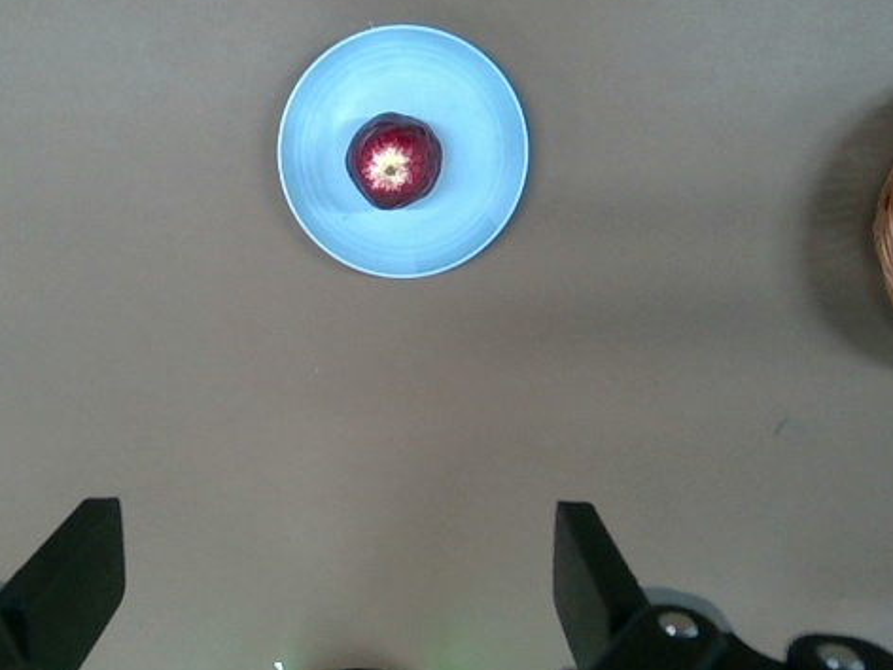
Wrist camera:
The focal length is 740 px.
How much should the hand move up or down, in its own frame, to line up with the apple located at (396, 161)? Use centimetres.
You'd move 10.5 cm up.
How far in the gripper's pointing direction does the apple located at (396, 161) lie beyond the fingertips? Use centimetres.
About 36.9 cm along the axis.
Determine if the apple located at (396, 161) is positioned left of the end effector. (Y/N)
N
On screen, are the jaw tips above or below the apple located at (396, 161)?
In the photo, the jaw tips are below the apple located at (396, 161).
